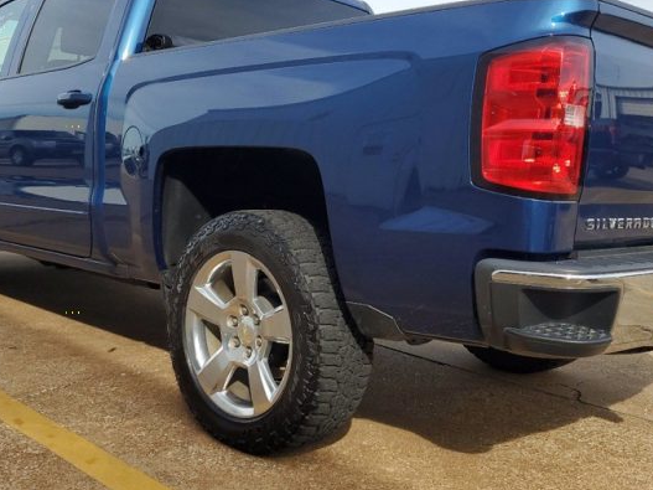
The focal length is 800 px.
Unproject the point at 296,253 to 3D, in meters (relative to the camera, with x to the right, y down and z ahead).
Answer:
(-0.10, 0.03, 2.60)

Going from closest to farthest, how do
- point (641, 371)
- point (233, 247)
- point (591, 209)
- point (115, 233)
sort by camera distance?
point (591, 209), point (233, 247), point (115, 233), point (641, 371)

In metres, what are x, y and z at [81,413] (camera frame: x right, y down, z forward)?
(-0.96, 0.66, 3.11)

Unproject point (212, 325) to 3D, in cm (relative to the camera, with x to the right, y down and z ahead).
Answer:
(-43, 30, 298)

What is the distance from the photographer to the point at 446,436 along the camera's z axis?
308 centimetres

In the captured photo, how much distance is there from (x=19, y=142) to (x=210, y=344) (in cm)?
172

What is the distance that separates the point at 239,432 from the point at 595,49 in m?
1.65

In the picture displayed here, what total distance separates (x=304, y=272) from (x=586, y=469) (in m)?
1.21

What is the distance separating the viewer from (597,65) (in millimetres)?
2169

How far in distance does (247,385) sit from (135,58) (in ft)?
4.67

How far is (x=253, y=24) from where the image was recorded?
4020 mm

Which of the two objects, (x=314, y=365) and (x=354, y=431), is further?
(x=354, y=431)

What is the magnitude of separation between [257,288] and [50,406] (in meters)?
1.06

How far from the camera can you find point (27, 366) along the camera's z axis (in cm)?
371

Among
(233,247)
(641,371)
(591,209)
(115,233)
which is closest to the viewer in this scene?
(591,209)

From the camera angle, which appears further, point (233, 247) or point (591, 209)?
point (233, 247)

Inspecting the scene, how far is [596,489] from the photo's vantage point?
2.62m

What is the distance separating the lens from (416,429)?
313 cm

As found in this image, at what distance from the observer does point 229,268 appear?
2.90 meters

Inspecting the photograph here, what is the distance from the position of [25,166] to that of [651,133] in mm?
2885

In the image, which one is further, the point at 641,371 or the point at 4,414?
the point at 641,371

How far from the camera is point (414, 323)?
2.40 m

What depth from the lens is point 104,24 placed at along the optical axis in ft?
12.0
